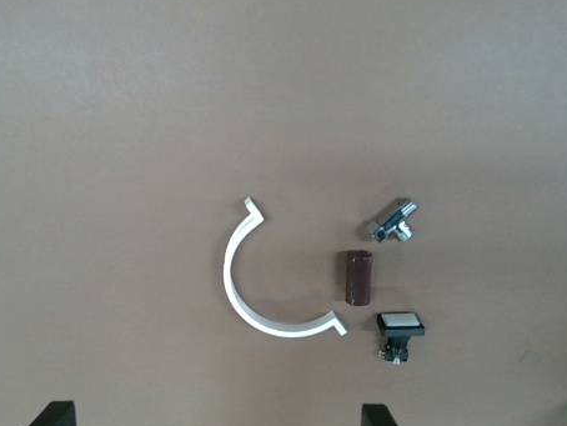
[request] Tell me how far into the scene the point at column 260, row 247 sits, measured from the camera. Give it in millimeters. Roughly is fine.
[reply] 574 millimeters.
[request] In three-dimensional space, how far apart are the point at column 161, row 340 and the point at column 159, row 304, in millimeters? Roughly is fine.
[reply] 49 millimeters.
[request] What is the Euclidean distance between the point at column 4, row 71 and the point at column 260, row 247, in millimeters? Roughly is fine.
[reply] 340 millimeters.
[request] Need depth of the point at column 161, row 340 from the camera. Give it in millimeters. Roughly is fine.
[reply] 588 millimeters.
[request] Tell me the distance between the point at column 261, row 155 and the point at column 261, row 139. Give it in millimeters. Roughly is fine.
[reply] 18 millimeters.
[request] What's the distance to the point at column 4, row 71 from the camera position, in millimeters? Roughly is fine.
[reply] 508 millimeters.
